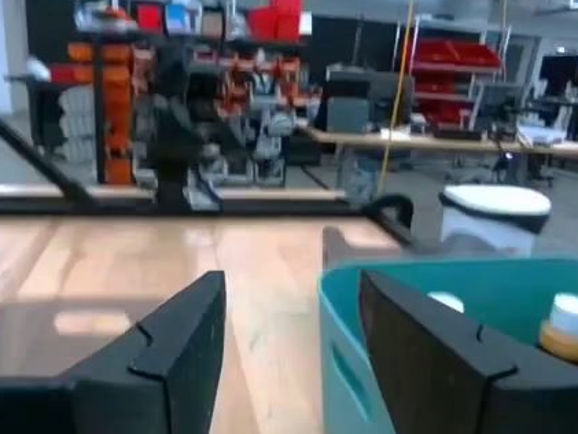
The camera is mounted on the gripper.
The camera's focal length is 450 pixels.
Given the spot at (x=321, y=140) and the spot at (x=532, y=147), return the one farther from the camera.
the spot at (x=532, y=147)
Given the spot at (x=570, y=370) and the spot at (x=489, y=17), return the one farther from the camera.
the spot at (x=489, y=17)
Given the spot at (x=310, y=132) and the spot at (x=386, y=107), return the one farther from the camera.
the spot at (x=386, y=107)
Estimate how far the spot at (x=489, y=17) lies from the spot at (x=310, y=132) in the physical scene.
377 centimetres
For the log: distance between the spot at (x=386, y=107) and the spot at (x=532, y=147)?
87 centimetres
